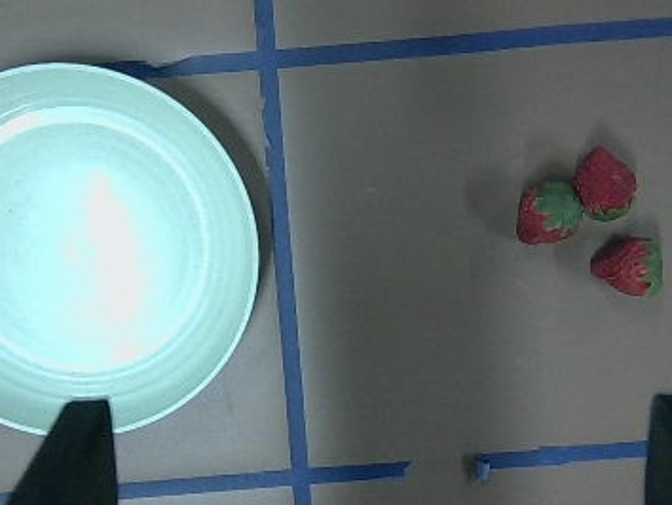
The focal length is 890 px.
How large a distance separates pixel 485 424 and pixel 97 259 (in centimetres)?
23.5

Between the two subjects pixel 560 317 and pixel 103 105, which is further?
pixel 560 317

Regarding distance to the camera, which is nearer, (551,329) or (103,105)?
(103,105)

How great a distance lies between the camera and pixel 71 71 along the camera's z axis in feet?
1.44

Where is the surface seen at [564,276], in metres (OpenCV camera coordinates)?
(0.126, 0.013, 0.493)

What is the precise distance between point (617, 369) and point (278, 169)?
0.727 feet

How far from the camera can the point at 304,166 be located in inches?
18.63

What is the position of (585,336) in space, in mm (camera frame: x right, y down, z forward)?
(139, 47, 502)

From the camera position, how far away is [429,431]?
1.673 feet

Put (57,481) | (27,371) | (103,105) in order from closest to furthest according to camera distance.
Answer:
(57,481) < (103,105) < (27,371)

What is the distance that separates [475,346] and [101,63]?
0.25 meters

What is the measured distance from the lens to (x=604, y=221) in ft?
1.54

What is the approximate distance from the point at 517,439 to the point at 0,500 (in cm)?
29.5

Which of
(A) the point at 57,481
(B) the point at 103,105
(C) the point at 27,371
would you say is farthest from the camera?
(C) the point at 27,371

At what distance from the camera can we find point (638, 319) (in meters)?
0.50

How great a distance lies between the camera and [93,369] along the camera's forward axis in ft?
1.60

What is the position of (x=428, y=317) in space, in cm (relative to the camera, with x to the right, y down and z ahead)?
(5.1, 3.6, 49.5)

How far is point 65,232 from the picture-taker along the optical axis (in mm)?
471

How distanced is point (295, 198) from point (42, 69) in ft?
0.48

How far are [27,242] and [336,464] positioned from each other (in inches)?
8.35

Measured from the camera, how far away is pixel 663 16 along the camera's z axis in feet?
1.52

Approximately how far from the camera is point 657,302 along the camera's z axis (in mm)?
499
